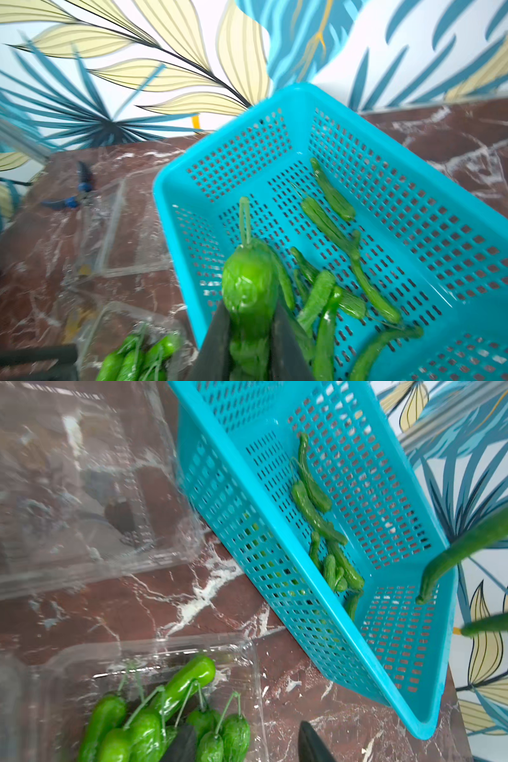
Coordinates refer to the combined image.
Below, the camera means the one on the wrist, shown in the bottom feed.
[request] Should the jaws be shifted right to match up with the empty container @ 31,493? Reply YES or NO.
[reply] NO
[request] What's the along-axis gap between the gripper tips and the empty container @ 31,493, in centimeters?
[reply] 12.5
